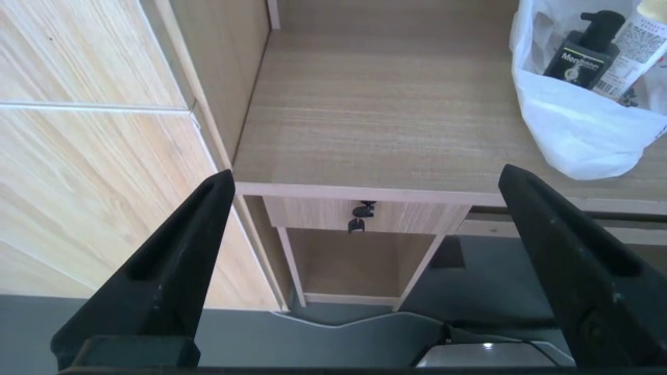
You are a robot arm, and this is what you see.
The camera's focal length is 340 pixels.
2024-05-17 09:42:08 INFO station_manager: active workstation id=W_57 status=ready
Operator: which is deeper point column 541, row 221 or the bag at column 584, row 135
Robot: Measured from the camera, the farther of point column 541, row 221 and the bag at column 584, row 135 is the bag at column 584, row 135.
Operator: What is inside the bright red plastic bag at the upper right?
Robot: The plastic bag is white, not red, and it holds a dark pump bottle and a pale bottle.
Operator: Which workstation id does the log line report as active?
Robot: The active workstation id is W_57.
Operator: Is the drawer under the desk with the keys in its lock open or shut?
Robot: The drawer is shut.
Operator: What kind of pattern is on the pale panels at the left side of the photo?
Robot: Wood grain
